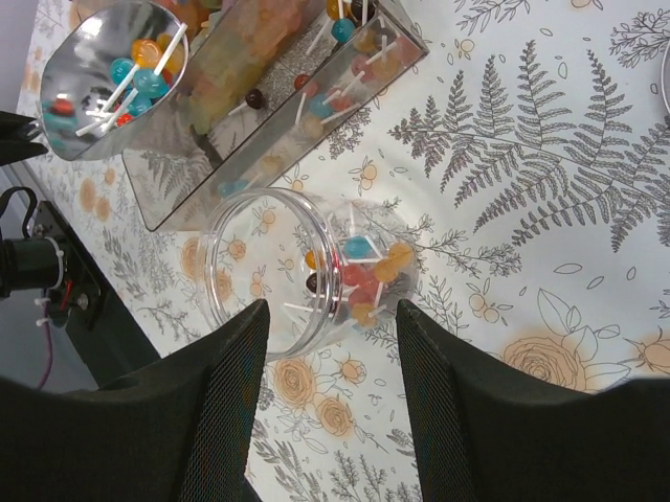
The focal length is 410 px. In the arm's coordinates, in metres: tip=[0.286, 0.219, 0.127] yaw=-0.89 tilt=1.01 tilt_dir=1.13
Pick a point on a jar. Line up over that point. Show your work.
Jar: pixel (331, 264)
Going straight down, the gripper lands at: (443, 288)
Error right in the picture ≈ -0.016 m
Error up in the picture ≈ 0.015 m
Picture right, in the arm's axes = (cos(yaw), sin(yaw)) = (cos(-0.89), sin(-0.89)) = (0.629, -0.777)
Picture up, in the arm's axes = (-sin(yaw), cos(yaw)) = (0.777, 0.629)
Move = error right × picture right + error up × picture up = -0.016 × (0.629, -0.777) + 0.015 × (0.777, 0.629) = (0.002, 0.022) m
New position = tip + move = (0.286, 0.219) + (0.002, 0.022) = (0.288, 0.241) m
Distance to move = √(0.002² + 0.022²) = 0.022 m
Already lined up (within 0.02 m)? 0.022 ≥ 0.02, so no
